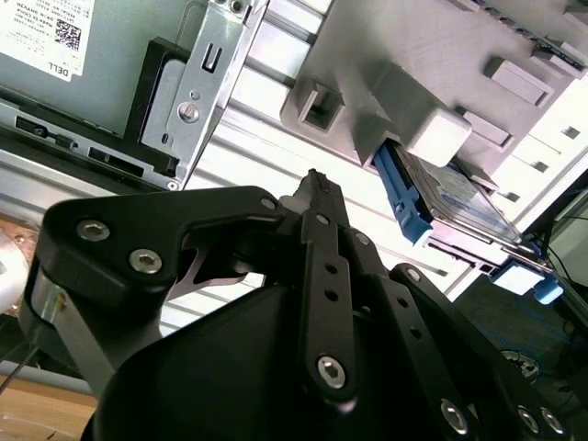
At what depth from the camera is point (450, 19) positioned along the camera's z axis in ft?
0.945

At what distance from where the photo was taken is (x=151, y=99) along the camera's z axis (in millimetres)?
162

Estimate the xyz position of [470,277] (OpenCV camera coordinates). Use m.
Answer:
(0.219, 0.074, 0.446)

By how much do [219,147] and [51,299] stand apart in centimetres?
28.9

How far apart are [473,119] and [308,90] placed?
152 mm

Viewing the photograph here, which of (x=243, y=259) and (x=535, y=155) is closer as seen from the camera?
(x=243, y=259)

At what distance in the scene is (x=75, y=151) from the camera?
0.177 m

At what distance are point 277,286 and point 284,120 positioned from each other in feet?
0.871

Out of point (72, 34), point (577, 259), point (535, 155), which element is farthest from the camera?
point (577, 259)

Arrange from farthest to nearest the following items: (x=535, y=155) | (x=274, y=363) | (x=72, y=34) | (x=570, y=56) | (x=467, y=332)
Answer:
(x=535, y=155), (x=570, y=56), (x=72, y=34), (x=467, y=332), (x=274, y=363)

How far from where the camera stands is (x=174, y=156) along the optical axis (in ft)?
0.574

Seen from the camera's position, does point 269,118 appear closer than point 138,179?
No

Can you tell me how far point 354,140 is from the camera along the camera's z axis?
13.63 inches

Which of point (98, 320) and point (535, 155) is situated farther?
point (535, 155)

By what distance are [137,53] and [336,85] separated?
7.64 inches

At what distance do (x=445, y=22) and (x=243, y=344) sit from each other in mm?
312

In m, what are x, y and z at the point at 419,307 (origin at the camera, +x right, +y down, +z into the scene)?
(0.039, 0.028, 0.112)

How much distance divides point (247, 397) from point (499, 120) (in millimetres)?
353

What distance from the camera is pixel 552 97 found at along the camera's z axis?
1.054ft

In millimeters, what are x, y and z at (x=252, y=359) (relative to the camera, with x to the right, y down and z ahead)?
(-8, 27, 70)

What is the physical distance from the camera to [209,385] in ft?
0.202

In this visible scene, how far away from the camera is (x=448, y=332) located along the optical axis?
0.340 feet

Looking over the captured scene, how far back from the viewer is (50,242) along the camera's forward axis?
0.073m
